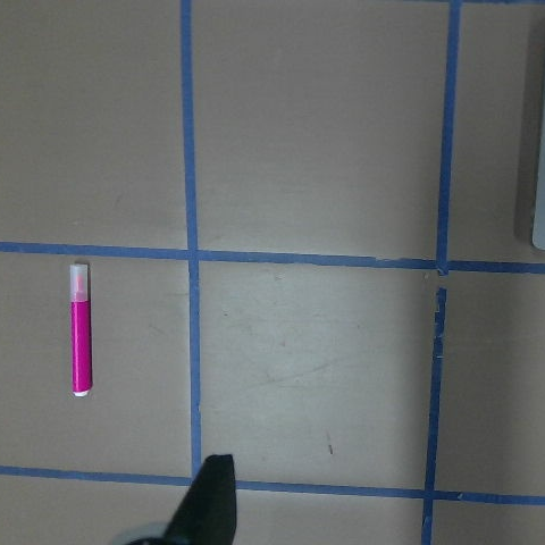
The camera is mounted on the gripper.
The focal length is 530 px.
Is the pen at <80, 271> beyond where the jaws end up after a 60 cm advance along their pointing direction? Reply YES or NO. NO
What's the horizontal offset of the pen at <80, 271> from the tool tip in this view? Something like 27.8 cm left.
